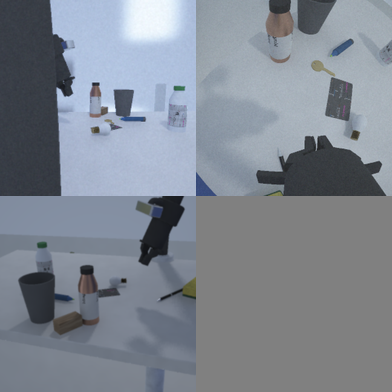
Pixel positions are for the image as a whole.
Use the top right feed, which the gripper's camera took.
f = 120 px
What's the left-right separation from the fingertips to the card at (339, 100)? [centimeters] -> right: 7.0 cm
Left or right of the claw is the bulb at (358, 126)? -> right
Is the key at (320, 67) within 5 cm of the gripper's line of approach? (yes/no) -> no
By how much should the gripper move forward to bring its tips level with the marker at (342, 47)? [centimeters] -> 16.7 cm
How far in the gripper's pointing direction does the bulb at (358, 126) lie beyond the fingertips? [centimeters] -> 8.3 cm
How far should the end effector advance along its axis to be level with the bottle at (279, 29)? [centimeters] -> 6.3 cm
